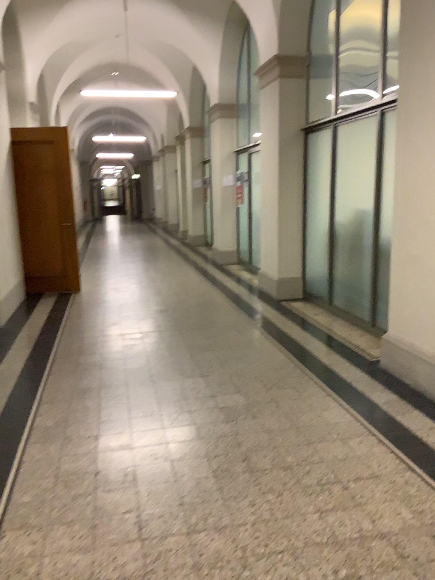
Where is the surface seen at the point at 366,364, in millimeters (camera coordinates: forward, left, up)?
(4231, -1232, -618)

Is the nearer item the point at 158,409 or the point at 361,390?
the point at 158,409

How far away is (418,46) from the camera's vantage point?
346 cm

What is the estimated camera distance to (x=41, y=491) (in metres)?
2.54

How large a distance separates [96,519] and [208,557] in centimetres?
57

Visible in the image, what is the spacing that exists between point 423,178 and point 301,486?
2.36 m

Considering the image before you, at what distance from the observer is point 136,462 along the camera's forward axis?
2.79 m

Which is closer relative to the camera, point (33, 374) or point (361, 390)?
point (361, 390)

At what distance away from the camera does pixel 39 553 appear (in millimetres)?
2111

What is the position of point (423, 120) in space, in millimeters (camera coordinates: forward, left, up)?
(3589, -1464, 1202)

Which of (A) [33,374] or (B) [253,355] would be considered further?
(B) [253,355]

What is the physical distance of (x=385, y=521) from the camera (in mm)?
2266

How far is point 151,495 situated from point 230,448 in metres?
0.61

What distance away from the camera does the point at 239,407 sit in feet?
11.4

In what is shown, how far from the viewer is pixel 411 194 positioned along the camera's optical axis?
375cm

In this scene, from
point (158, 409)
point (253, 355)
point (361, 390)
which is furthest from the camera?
point (253, 355)

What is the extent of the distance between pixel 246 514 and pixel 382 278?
2.38 m

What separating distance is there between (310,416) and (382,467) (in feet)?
2.21

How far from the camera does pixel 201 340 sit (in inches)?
192

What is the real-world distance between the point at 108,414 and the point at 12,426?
1.95 feet

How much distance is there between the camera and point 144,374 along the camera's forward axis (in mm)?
4077

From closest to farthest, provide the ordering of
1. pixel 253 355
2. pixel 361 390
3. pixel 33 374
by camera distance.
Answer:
pixel 361 390
pixel 33 374
pixel 253 355

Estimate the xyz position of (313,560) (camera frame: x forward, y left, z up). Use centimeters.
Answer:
(205, -38, -108)
